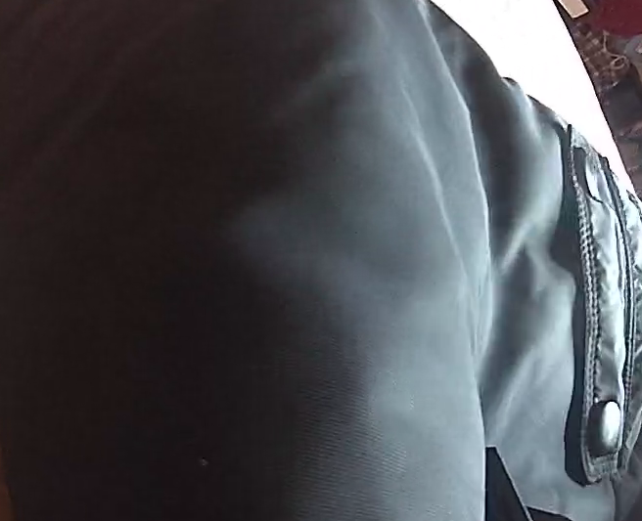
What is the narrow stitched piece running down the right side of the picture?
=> A dark fabric strap or flap
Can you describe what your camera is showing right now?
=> A close-up of a dark, slightly shiny garment with folds and a stitched flap at the right, with a bright white area behind it at the top right.
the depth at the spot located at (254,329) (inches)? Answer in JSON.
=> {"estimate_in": 2.9}
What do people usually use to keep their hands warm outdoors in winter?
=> Gloves or mittens
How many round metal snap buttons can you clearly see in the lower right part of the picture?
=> One
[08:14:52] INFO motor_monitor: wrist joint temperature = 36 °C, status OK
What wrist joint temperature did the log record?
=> 36 °C
